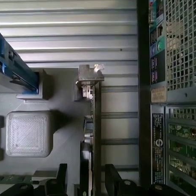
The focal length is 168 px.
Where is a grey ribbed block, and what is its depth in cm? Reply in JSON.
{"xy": [27, 133], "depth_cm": 10.4}
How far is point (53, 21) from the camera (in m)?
0.26
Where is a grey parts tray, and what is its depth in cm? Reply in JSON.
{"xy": [65, 98], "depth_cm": 24.6}
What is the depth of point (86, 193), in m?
0.17
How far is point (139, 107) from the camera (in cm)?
23.6
